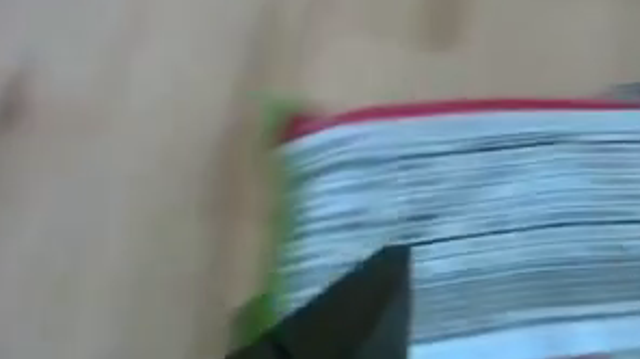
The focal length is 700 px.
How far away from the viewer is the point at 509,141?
17.3 cm

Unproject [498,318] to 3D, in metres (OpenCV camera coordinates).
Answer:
(0.042, 0.033, 0.163)

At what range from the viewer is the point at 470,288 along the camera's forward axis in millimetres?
166

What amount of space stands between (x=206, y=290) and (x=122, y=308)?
0.079ft

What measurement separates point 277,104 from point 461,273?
0.086 m

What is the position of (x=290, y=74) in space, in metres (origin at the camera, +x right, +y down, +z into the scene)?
(-0.008, -0.033, 0.223)

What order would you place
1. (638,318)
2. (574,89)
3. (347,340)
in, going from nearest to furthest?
1. (347,340)
2. (638,318)
3. (574,89)

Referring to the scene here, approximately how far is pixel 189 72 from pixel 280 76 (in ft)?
0.089

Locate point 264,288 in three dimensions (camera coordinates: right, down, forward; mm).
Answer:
(-15, 32, 218)

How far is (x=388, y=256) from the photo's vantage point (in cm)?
10.1

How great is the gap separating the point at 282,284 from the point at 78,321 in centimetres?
7.3

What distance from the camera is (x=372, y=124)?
0.574 feet

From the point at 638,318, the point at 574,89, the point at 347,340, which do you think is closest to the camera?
the point at 347,340

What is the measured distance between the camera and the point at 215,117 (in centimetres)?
22.4

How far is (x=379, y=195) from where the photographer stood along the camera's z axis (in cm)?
17.2

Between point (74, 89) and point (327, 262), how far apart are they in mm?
104

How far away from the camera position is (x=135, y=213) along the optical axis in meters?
0.224

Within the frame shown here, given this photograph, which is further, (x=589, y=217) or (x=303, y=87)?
(x=303, y=87)

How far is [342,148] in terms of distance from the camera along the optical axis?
0.175 metres

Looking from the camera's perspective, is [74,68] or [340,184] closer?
[340,184]

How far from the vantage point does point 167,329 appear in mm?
220

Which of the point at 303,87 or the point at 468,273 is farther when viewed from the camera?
the point at 303,87

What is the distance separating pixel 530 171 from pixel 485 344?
4.4 centimetres
